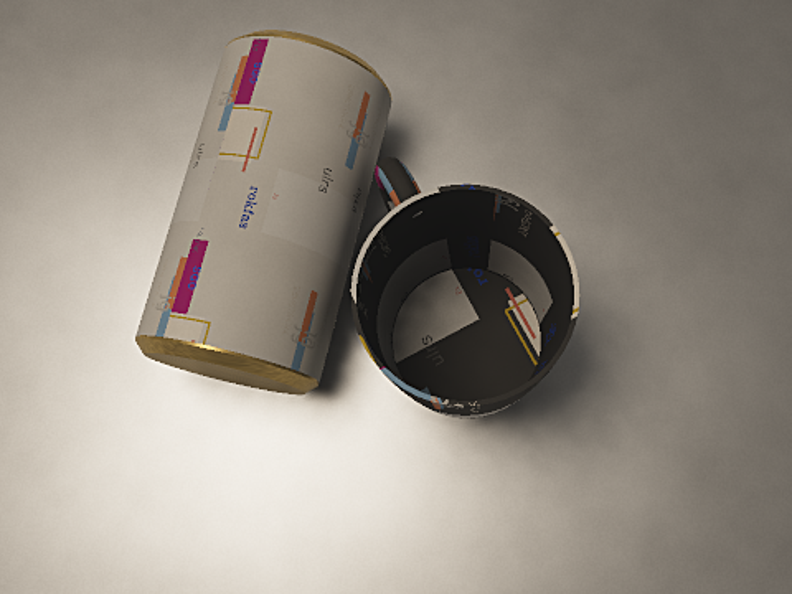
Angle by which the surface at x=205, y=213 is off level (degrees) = 23
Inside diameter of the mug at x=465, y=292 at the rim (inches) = 2.7
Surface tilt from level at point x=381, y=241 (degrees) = 88
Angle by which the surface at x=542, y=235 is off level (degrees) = 88
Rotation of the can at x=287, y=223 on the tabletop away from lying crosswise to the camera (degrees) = 77
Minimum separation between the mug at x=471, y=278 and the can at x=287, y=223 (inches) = 0.2
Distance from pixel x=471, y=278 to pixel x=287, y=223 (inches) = 3.4
